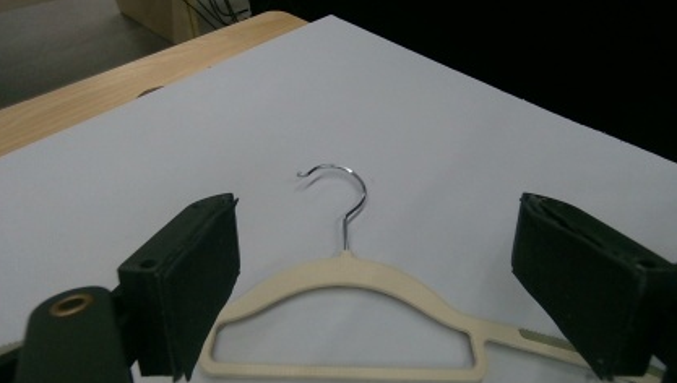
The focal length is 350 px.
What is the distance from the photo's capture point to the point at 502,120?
0.347 metres

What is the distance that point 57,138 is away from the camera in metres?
0.281

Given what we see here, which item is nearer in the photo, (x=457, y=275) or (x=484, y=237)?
(x=457, y=275)

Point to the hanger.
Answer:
(344, 273)

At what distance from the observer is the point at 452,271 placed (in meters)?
0.232

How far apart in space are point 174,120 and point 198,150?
0.045 meters

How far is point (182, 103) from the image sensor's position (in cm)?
32.4

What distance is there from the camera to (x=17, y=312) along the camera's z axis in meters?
0.192

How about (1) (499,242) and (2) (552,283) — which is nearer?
(2) (552,283)

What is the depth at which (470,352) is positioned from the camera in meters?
0.197

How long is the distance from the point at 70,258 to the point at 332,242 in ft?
0.532

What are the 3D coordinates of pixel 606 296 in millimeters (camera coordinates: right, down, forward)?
(52, 20, 67)

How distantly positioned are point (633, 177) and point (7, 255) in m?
0.474

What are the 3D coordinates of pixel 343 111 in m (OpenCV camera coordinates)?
(0.005, -0.077, 0.336)

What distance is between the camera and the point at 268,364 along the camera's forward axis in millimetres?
185

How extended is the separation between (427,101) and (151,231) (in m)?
0.276

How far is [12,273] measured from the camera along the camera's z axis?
8.10 inches

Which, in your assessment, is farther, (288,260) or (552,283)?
(288,260)
